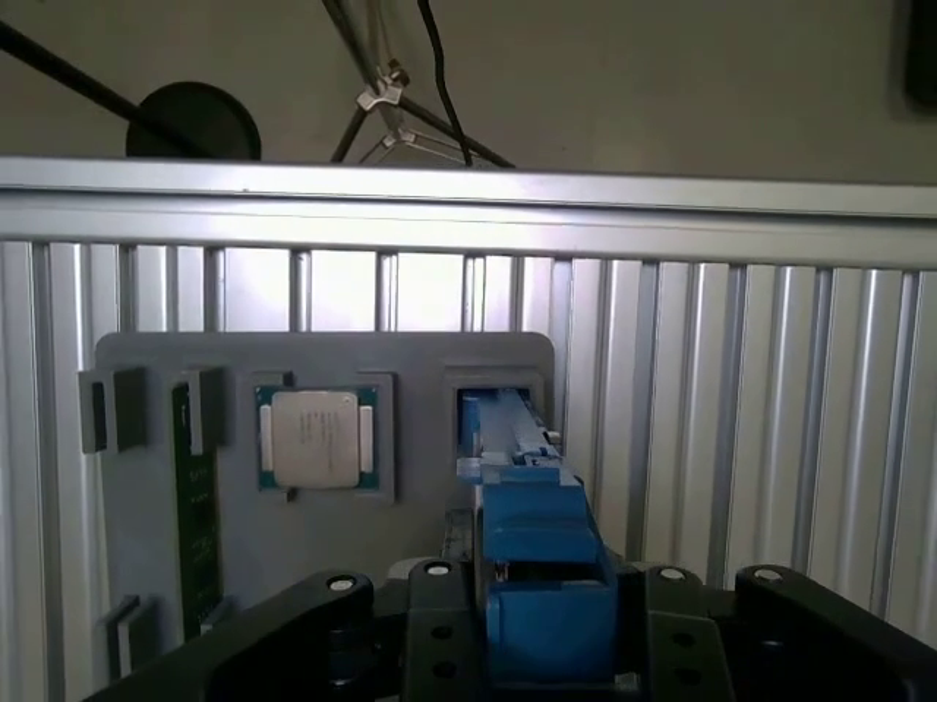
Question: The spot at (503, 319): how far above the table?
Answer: 0 mm

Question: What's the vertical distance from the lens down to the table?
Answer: 265 mm

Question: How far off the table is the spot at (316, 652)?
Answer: 169 mm

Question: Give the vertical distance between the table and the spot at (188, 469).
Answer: 28 mm

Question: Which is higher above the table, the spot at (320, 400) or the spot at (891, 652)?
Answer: the spot at (891, 652)

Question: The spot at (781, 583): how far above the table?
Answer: 159 mm

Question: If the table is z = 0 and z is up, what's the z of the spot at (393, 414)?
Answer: 17 mm

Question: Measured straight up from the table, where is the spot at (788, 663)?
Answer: 166 mm

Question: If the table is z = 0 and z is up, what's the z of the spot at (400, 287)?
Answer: 0 mm

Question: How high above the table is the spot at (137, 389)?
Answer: 16 mm

